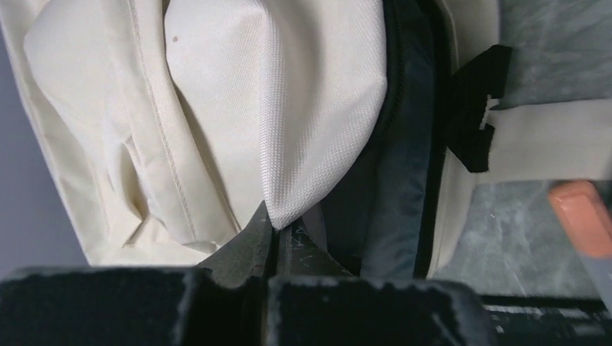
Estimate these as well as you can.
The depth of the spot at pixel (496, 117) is 22.8 centimetres.
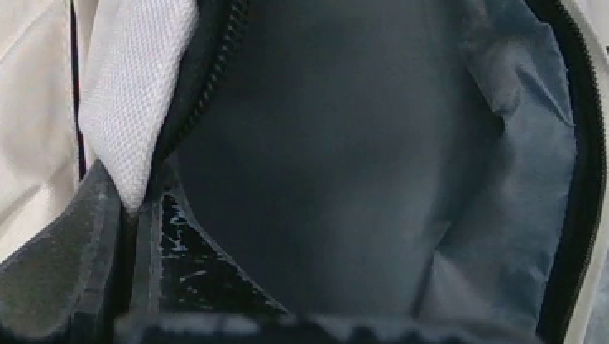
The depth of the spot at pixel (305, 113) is 28.6 centimetres.
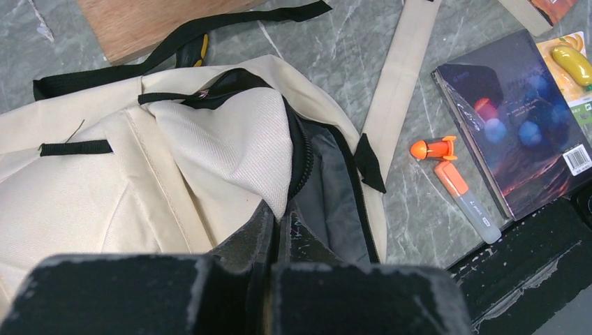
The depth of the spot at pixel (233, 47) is 37.4 centimetres.
